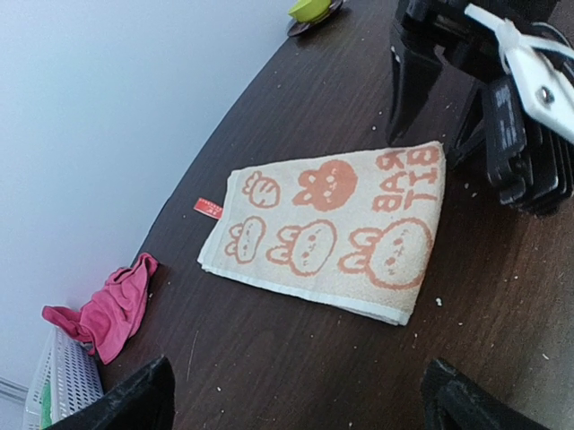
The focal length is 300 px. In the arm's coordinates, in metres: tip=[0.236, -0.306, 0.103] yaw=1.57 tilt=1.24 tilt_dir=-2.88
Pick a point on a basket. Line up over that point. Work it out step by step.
Basket: pixel (66, 366)
Spot straight below the gripper: (394, 400)
Gap right in the picture ≈ -0.449 m
Gap up in the picture ≈ 0.035 m
Picture right, in the arm's axes = (cos(yaw), sin(yaw)) = (cos(1.57), sin(1.57)) = (0.001, 1.000)
Picture up, in the arm's axes = (-sin(yaw), cos(yaw)) = (-1.000, 0.001)
Move = gap right × picture right + gap up × picture up = -0.449 × (0.001, 1.000) + 0.035 × (-1.000, 0.001) = (-0.035, -0.449) m
Goal = tip + move = (0.236, -0.306) + (-0.035, -0.449) = (0.201, -0.755) m
Length of the move = √((-0.035)² + (-0.449)²) = 0.450 m
Already lined up (within 0.02 m)? 0.450 ≥ 0.02, so no
